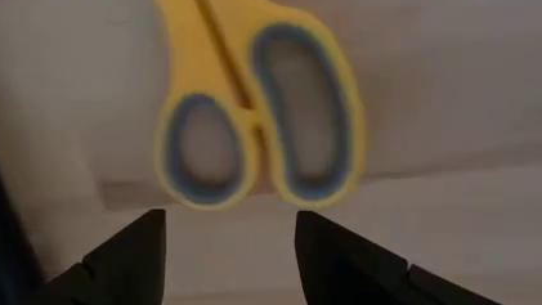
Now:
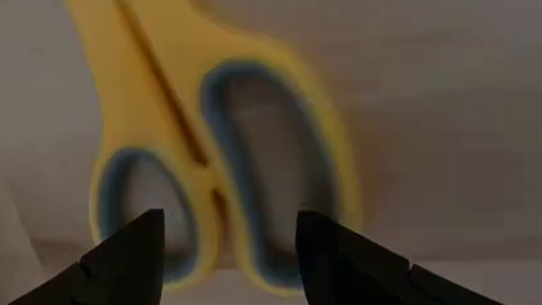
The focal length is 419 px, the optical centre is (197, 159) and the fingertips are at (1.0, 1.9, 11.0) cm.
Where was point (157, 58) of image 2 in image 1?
[218, 24]
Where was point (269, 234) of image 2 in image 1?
[299, 161]
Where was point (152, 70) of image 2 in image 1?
[213, 33]
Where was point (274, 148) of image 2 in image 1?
[304, 92]
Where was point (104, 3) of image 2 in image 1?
out of view
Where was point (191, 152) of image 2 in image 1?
[240, 97]
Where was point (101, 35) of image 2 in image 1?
[176, 8]
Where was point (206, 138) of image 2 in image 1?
[253, 85]
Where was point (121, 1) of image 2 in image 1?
out of view
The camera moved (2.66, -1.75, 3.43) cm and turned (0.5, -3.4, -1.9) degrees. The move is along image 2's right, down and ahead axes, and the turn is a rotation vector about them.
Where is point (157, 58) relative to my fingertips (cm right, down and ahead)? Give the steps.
In image 1: (218, 24)
Lens distortion: small
Without the rotation = (218, 24) rotated by (-0.5, 3.4, 1.9) degrees = (247, 29)
Parallax in x = 247 - 157 = 90 px
Pixels from centre = 247 - 197 = 50 px
Depth = (focal length × move right - pixels from centre × move ahead) / parallax = (419 × 2.66 - 50 × 3.43) / 90 = (1114.54 - 171.5) / 90 = 943.04 / 90 = 10.5 cm
Right of the camera = (x - centre x) × depth / focal length = (157 - 197) × 10.5 / 419 = -1.0 cm
Down from the camera = (y - centre y) × depth / focal length = (58 - 159) × 10.5 / 419 = -2.5 cm
Offset = (right, down, depth) - fingertips = (-1.0, -2.5, 10.5) - (1.0, 1.9, 11.0) = (-2.0, -4.4, -0.5) cm
Between the fingers? no
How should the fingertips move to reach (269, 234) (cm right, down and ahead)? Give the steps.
In image 1: (299, 161)
Lens distortion: small
Without the rotation = (299, 161) rotated by (-0.5, 3.4, 1.9) degrees = (326, 169)
Parallax in y = 169 - 234 = -65 px
Pixels from centre = 169 - 159 = 10 px
Depth = (focal length × move down - pixels from centre × move ahead) / parallax = (419 × (-1.75) - 10 × 3.43) / (-65) = (-733.25 - 34.3) / (-65) = -767.55 / (-65) = 11.8 cm
Right of the camera = (x - centre x) × depth / focal length = (269 - 197) × 11.8 / 419 = 2.0 cm
Down from the camera = (y - centre y) × depth / focal length = (234 - 159) × 11.8 / 419 = 2.1 cm
Offset = (right, down, depth) - fingertips = (2.0, 2.1, 11.8) - (1.0, 1.9, 11.0) = (1.0, 0.2, 0.8) cm
Between the fingers? maybe
